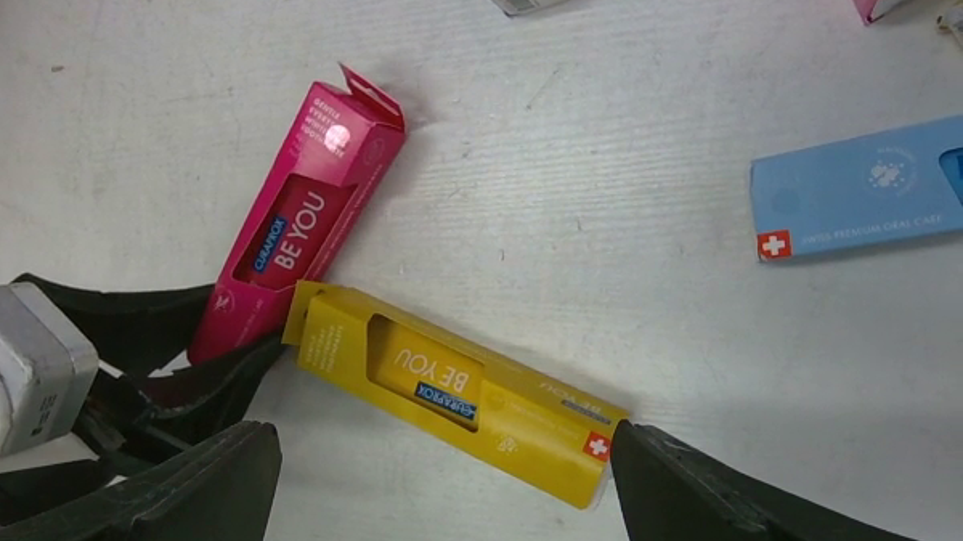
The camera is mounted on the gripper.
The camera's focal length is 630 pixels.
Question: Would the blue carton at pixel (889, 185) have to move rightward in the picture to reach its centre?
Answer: no

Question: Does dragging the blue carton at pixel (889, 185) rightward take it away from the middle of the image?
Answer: yes

